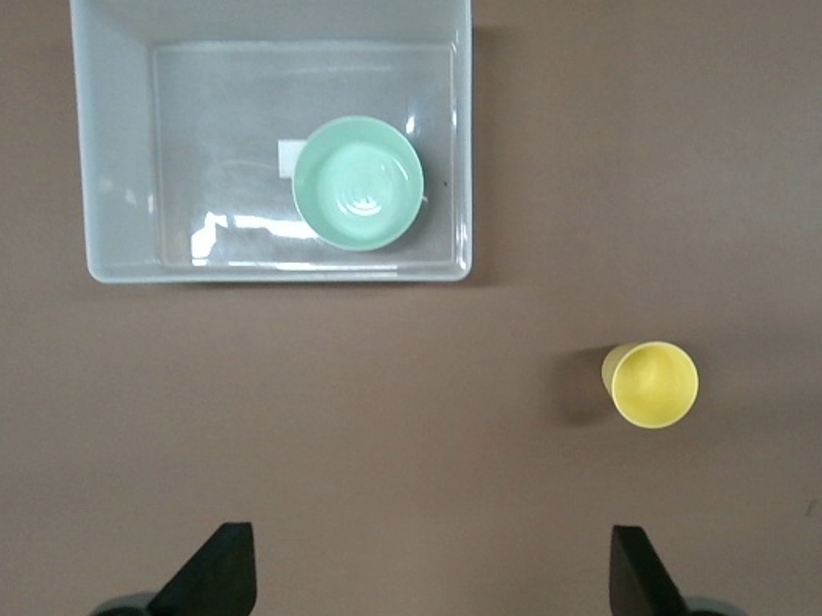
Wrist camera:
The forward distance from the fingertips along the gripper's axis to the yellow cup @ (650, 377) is 410 millimeters.
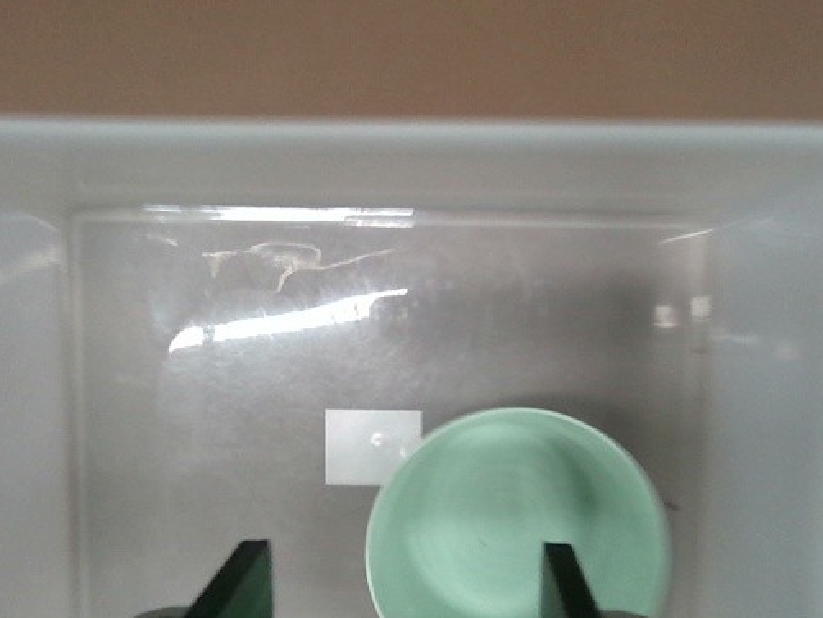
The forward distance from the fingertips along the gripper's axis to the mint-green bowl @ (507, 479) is 134 millimeters.
